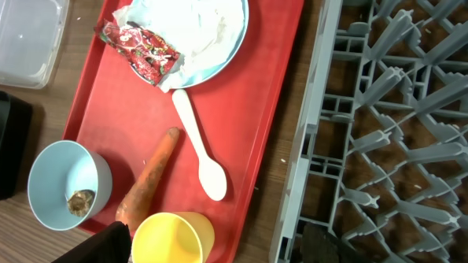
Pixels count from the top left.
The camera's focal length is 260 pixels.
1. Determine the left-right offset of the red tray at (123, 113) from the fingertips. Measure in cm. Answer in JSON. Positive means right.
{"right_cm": -13.7}
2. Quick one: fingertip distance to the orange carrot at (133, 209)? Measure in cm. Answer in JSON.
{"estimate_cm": 25.0}
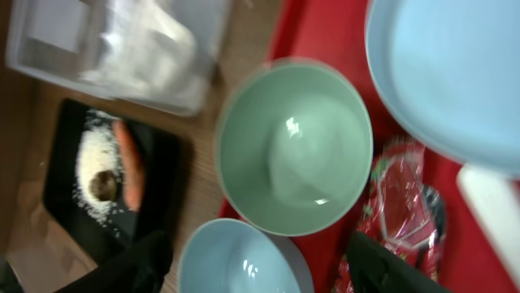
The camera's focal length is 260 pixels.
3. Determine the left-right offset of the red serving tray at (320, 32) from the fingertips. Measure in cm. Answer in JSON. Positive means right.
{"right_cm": 5.2}
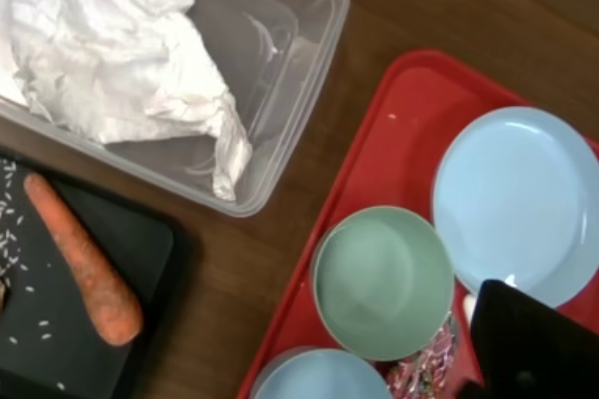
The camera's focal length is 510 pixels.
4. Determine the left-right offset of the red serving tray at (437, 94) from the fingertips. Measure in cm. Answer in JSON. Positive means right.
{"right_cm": 19.4}
